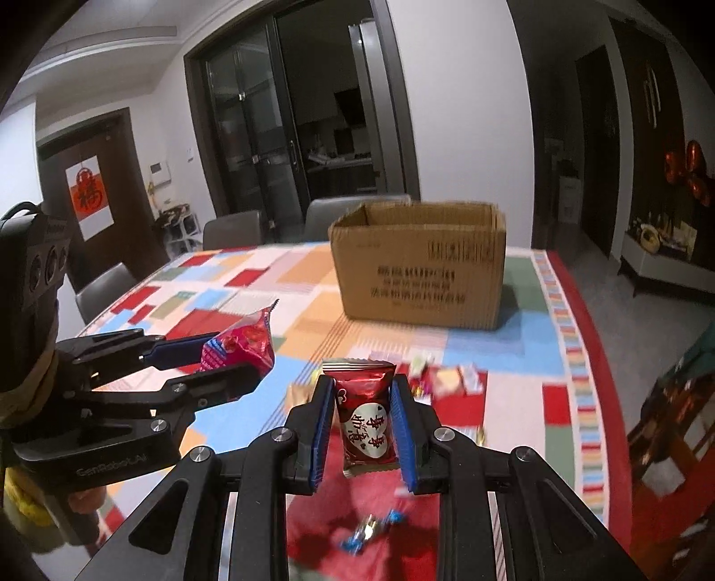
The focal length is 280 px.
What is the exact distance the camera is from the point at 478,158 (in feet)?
3.584

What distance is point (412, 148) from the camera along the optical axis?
1.186 meters

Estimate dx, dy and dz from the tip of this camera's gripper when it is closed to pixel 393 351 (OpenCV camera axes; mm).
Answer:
(41, 23, 237)

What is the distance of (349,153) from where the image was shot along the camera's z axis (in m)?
3.507

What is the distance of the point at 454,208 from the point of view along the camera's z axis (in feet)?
1.355

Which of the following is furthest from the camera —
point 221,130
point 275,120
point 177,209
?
point 177,209

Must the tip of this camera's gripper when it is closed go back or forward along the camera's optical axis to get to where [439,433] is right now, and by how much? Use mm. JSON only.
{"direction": "back", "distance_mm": 51}

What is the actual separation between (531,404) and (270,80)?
1.980m

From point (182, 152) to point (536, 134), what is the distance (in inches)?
97.02

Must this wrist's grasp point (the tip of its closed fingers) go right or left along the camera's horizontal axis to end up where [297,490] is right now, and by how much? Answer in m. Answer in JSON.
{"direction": "left", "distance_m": 0.019}

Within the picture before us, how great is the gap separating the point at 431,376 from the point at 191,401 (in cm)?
26.6

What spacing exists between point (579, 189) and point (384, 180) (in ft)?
8.473

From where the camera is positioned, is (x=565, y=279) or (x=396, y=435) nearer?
(x=396, y=435)

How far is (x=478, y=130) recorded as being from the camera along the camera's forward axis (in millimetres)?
1009

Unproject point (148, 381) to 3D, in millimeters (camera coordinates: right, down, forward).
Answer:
(-387, 135, 377)

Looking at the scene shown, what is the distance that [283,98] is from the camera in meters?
1.275

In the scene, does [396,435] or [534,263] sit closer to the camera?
[396,435]

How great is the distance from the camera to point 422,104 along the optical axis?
1.028 meters

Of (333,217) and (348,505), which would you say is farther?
(333,217)

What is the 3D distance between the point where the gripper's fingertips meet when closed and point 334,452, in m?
0.170

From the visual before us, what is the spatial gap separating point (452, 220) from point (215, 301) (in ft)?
1.776

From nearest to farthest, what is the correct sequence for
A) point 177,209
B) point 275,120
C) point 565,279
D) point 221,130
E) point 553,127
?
point 565,279
point 275,120
point 221,130
point 177,209
point 553,127

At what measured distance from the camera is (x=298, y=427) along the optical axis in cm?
8.4

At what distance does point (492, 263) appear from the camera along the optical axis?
0.301m

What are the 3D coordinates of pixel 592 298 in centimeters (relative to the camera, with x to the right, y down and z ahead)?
(163.0, -6.3, 143.6)

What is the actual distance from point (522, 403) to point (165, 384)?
1.048 feet

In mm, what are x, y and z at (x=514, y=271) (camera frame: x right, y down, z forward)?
(307, -74, 492)
